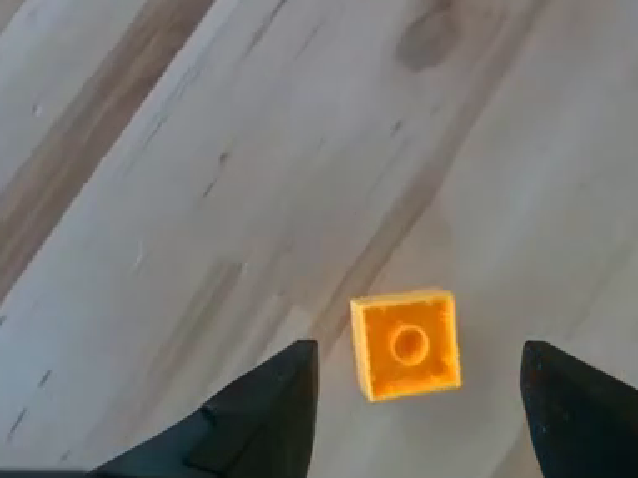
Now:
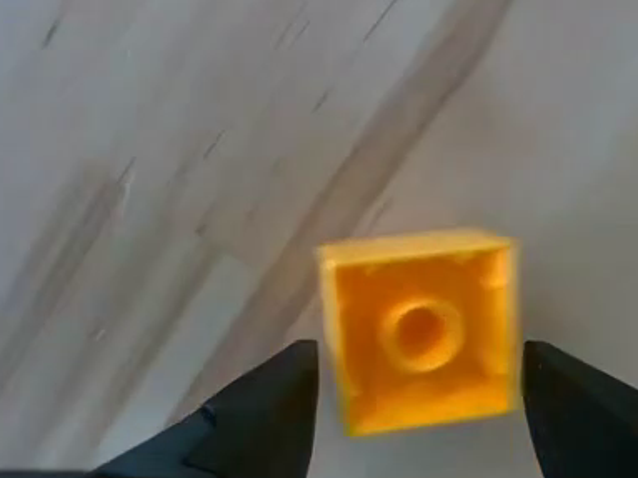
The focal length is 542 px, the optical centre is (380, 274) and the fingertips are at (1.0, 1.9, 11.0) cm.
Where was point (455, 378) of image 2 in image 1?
[427, 368]
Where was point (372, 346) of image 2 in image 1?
[383, 351]
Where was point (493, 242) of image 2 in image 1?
[443, 294]
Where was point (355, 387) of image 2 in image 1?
[374, 374]
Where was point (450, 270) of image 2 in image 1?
[424, 309]
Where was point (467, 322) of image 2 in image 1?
[432, 337]
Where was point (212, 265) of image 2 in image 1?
[288, 312]
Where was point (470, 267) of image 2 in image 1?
[435, 307]
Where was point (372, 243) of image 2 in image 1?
[380, 296]
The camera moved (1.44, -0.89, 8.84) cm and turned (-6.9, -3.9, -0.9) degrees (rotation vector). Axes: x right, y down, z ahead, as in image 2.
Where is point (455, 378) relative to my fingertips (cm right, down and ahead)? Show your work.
In image 1: (427, 368)
Lens distortion: small
With the camera's turn undone = (427, 368) rotated by (6.9, 3.9, 0.9) degrees = (463, 303)
Disparity in y = 303 - 378 = -75 px
Pixels from centre = 303 - 274 = 29 px
Depth = (focal length * move down - pixels from centre * move ahead) / disparity = (542 * (-0.89) - 29 * 8.84) / (-75) = (-482.38 - 256.36) / (-75) = -738.74 / (-75) = 9.8 cm
Right of the camera = (x - centre x) * depth / focal length = (455 - 380) * 9.8 / 542 = 1.4 cm
Down from the camera = (y - centre y) * depth / focal length = (378 - 274) * 9.8 / 542 = 1.9 cm
Offset = (right, down, depth) - fingertips = (1.4, 1.9, 9.8) - (1.0, 1.9, 11.0) = (0.4, 0.0, -1.2) cm
Would closing now pinch that exact spot? yes
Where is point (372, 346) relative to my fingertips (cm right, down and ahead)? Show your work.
In image 1: (383, 351)
Lens distortion: small
With the camera's turn undone = (383, 351) rotated by (6.9, 3.9, 0.9) degrees = (419, 286)
Disparity in y = 286 - 346 = -60 px
Pixels from centre = 286 - 274 = 12 px
Depth = (focal length * move down - pixels from centre * move ahead) / disparity = (542 * (-0.89) - 12 * 8.84) / (-60) = (-482.38 - 106.08) / (-60) = -588.46 / (-60) = 9.8 cm
Right of the camera = (x - centre x) * depth / focal length = (372 - 380) * 9.8 / 542 = -0.1 cm
Down from the camera = (y - centre y) * depth / focal length = (346 - 274) * 9.8 / 542 = 1.3 cm
Offset = (right, down, depth) - fingertips = (-0.1, 1.3, 9.8) - (1.0, 1.9, 11.0) = (-1.1, -0.6, -1.2) cm
Would closing now pinch that exact spot? yes
